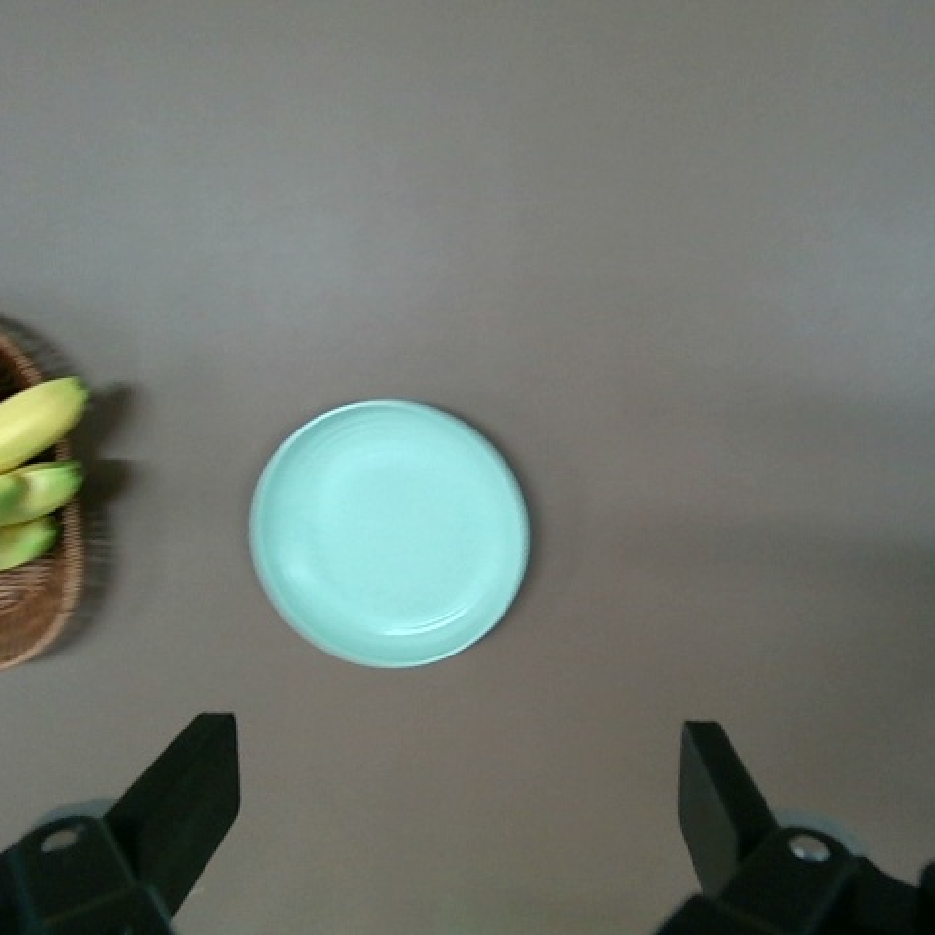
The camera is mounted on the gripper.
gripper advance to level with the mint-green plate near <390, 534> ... 40cm
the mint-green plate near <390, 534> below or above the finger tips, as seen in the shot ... above
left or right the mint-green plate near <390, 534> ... left
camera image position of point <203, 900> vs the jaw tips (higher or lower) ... lower
